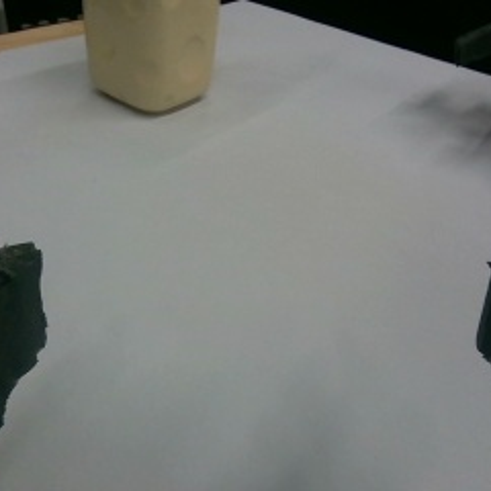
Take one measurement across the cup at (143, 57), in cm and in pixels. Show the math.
Real span ≈ 9.7 cm
Endpoints: (88, 57), (213, 57)
Apparent span = 213 - 88 = 125 px
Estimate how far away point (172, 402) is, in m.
0.173
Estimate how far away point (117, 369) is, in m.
0.180
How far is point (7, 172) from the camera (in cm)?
27.2
